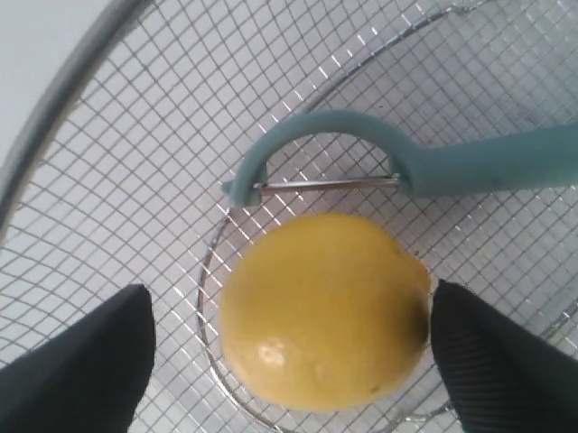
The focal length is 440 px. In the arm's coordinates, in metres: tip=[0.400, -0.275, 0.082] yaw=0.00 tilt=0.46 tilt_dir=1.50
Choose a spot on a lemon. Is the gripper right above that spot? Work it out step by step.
Lemon: pixel (321, 311)
Going straight down, the gripper lands at: (293, 314)
Error right in the picture ≈ 0.006 m
Error up in the picture ≈ 0.002 m
Picture right, in the arm's axes = (cos(yaw), sin(yaw)) = (cos(0.00), sin(0.00)) = (1.000, 0.000)
Picture up, in the arm's axes = (-sin(yaw), cos(yaw)) = (0.000, 1.000)
Move = error right · picture right + error up · picture up = 0.006 · (1.000, 0.000) + 0.002 · (0.000, 1.000) = (0.006, 0.002) m
Target = tip + move = (0.400, -0.275) + (0.006, 0.002) = (0.406, -0.273) m
Distance to move = √(0.006² + 0.002²) = 0.006 m
Lined up (within 0.02 m)? 0.006 < 0.02, so yes
